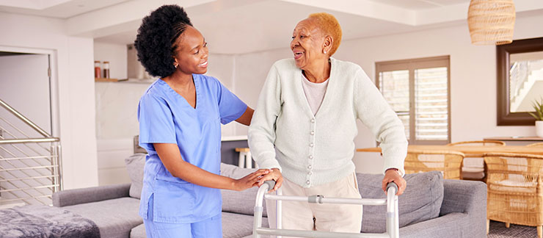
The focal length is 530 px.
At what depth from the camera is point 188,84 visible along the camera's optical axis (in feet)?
5.47

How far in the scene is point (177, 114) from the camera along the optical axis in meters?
1.58

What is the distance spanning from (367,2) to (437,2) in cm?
95

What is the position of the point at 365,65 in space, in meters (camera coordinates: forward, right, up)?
(8.30, 1.48, 0.84)

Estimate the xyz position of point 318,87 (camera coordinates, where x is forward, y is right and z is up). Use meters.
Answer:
(1.66, 0.15, 0.10)

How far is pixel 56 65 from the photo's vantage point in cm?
671

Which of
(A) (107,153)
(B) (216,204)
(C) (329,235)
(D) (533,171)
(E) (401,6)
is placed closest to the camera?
(C) (329,235)

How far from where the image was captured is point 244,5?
5707 mm

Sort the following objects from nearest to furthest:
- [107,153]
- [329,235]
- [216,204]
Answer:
[329,235]
[216,204]
[107,153]

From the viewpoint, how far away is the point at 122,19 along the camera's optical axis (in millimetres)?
5844

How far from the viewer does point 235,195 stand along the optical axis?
3.44m

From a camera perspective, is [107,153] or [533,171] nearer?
[533,171]

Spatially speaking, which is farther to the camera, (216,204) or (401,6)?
(401,6)

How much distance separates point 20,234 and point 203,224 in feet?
6.09

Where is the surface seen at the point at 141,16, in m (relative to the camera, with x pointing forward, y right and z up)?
(5.61, -1.39, 1.09)

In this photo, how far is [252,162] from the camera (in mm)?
7445

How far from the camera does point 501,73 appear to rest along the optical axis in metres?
6.86

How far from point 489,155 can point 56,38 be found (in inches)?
206

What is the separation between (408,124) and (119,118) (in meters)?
4.62

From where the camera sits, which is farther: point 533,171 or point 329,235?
point 533,171

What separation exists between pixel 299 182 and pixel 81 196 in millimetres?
2953

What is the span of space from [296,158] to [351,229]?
0.29 meters

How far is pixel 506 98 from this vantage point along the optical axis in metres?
6.84
